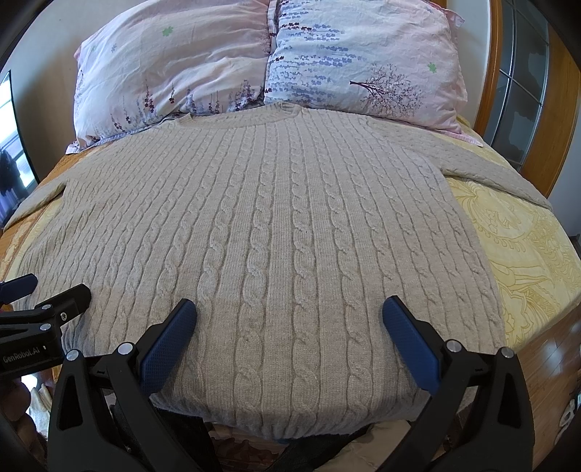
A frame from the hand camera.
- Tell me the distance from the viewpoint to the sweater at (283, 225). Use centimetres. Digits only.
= 15.0
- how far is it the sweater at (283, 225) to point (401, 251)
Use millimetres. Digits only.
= 81
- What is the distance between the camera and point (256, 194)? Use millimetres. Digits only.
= 177
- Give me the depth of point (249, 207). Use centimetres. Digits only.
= 16.3
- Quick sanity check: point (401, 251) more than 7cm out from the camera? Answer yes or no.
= yes
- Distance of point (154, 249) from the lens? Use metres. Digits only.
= 0.133
